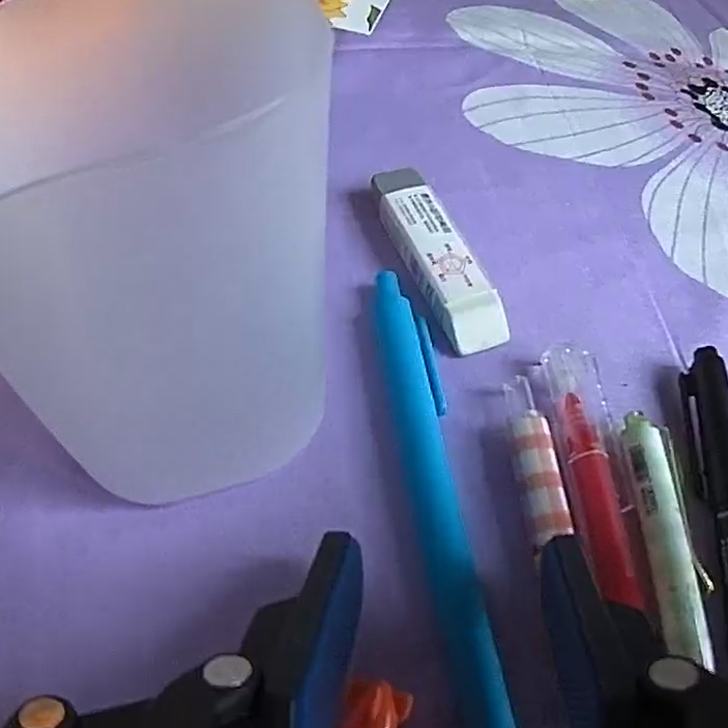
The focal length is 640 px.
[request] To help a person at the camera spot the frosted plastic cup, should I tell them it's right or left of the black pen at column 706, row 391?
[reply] left
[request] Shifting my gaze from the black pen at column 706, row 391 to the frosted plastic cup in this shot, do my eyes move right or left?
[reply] left
